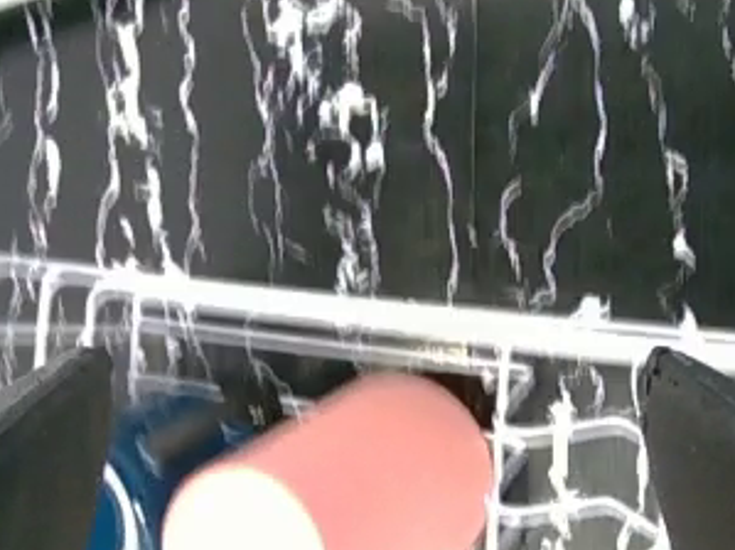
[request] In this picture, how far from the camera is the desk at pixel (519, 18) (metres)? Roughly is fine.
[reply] ~0.43 m
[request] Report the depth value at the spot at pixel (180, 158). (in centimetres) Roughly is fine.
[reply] ~50 cm
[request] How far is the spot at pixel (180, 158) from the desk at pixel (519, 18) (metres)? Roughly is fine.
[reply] ~0.19 m
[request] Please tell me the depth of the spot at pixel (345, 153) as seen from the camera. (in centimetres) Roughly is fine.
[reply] ~46 cm
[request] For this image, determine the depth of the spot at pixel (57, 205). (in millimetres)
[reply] ~532 mm
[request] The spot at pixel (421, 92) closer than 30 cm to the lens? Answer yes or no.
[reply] No
